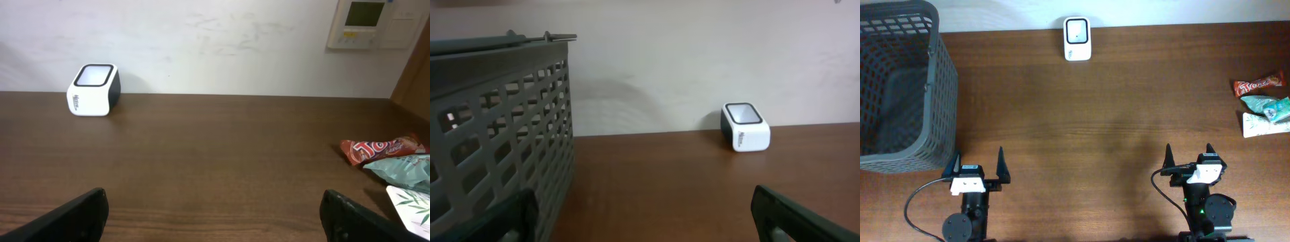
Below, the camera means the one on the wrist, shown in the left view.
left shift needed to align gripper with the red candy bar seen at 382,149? No
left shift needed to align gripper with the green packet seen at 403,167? No
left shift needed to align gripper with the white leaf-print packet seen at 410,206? No
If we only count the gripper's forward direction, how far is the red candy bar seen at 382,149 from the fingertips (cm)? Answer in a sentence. Looking down the gripper's axis, the fingertips are behind the red candy bar seen at 382,149 by 24.9cm.
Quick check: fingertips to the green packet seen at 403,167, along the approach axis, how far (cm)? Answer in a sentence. Moving straight along its axis, the tool tip reaches the level of the green packet seen at 403,167 after 17.7cm.
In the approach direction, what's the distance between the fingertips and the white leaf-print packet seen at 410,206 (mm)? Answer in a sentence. The forward distance from the fingertips along the approach axis to the white leaf-print packet seen at 410,206 is 135mm.
